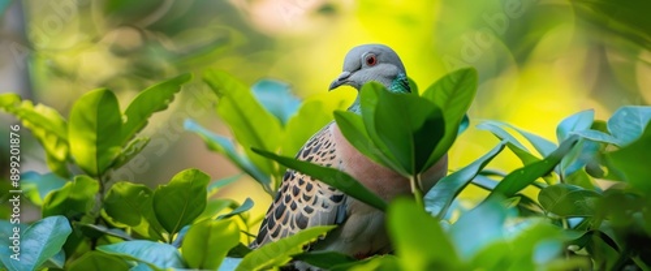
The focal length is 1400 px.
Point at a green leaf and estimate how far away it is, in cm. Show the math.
Location: (331, 179)
Edges: (254, 149), (386, 203)
Size in pixels = √((386 − 254)² + (203 − 149)²) = 143 px
Real size ≈ 7.3 cm
Depth = focal length × real size / size in pixels = 1400 × 7.3 / 143 = 71.5 cm
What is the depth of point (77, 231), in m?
0.84
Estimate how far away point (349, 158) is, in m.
0.86
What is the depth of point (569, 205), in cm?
75.3
